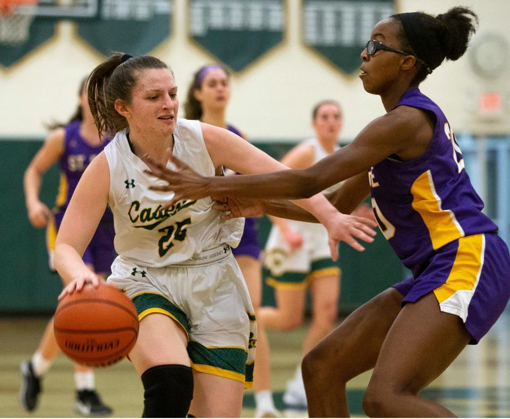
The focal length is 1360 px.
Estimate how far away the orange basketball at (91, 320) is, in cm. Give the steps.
Endpoints: (53, 325), (139, 325)
Actual size ≈ 29.3 cm
Apparent size = 139 - 53 = 86 px
Depth = focal length × actual size / apparent size = 1360 × 29.3 / 86 = 463.3 cm
